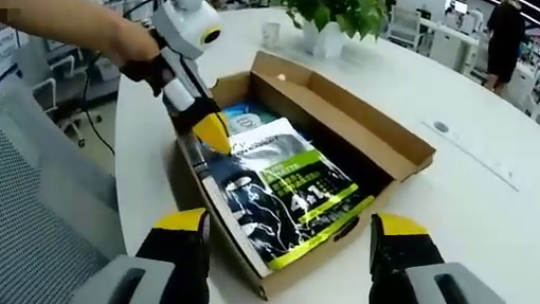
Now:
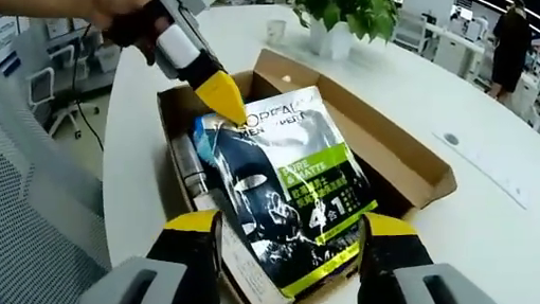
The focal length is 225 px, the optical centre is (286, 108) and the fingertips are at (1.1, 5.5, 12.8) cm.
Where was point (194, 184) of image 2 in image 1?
[201, 171]
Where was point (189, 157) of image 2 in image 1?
[195, 151]
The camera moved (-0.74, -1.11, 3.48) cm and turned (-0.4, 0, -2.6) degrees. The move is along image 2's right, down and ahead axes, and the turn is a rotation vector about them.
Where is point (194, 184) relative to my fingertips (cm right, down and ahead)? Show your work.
Same point in image 1: (201, 171)
Lens distortion: too large to triangulate
Estimated depth ≈ 22.4 cm
Right of the camera ≈ -10.2 cm
Down from the camera ≈ 8.5 cm
From the fingertips = (right, down, depth) - fingertips = (-10.2, 8.5, 22.4) - (1.1, 5.5, 12.8) = (-11.3, 3.0, 9.6) cm
Between the fingers? no
